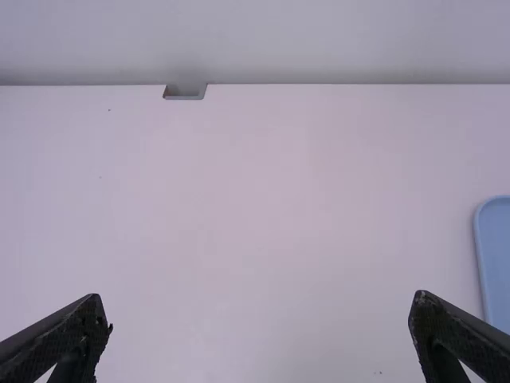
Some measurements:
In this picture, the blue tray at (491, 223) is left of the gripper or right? Hmm, right.
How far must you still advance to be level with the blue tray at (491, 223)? 20 centimeters in the pointing direction.
